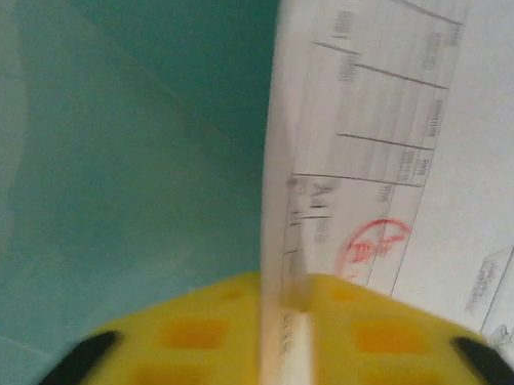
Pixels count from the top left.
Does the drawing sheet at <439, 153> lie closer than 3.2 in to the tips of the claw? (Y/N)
Y
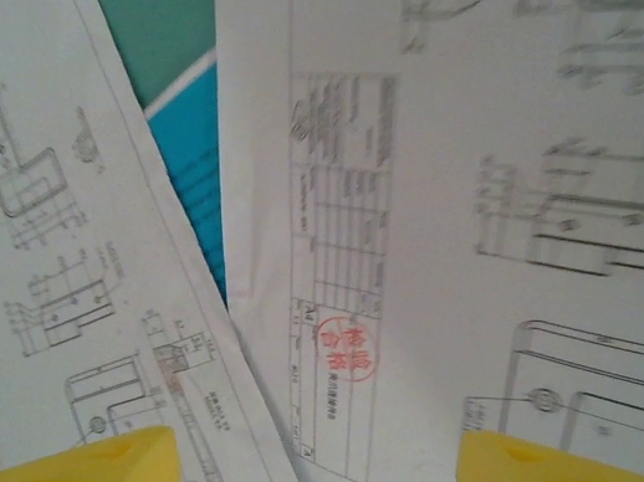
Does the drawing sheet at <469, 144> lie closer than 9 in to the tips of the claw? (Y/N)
Y
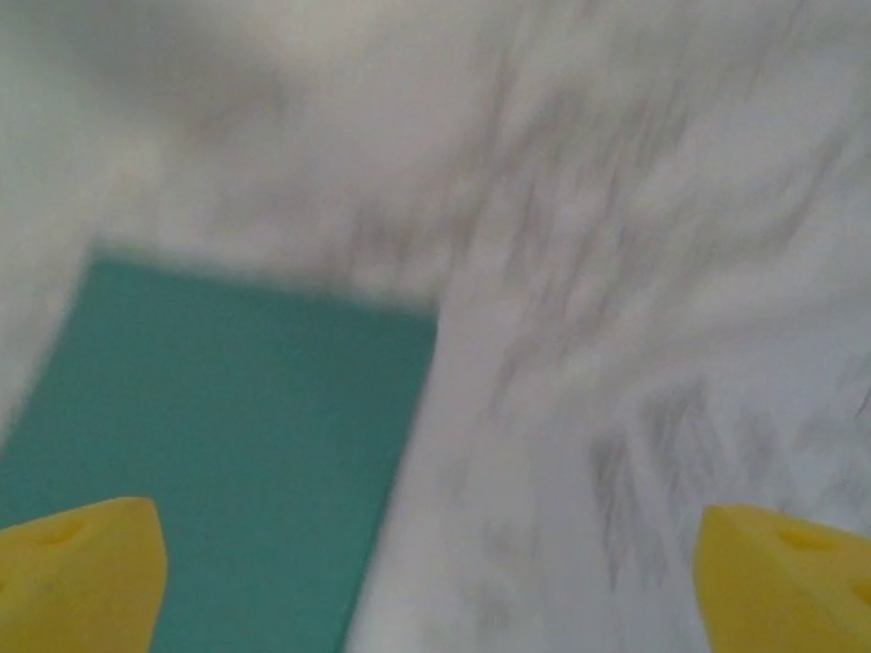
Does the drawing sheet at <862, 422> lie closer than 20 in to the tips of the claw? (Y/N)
Y
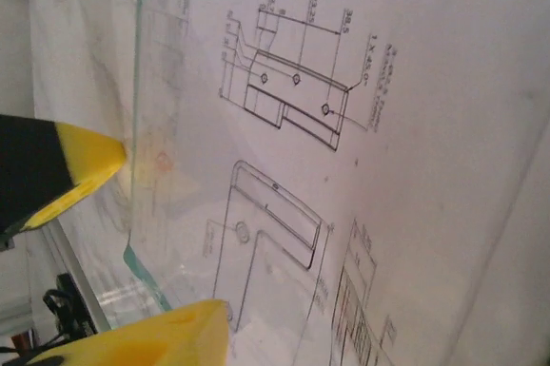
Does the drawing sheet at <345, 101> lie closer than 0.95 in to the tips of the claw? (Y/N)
N
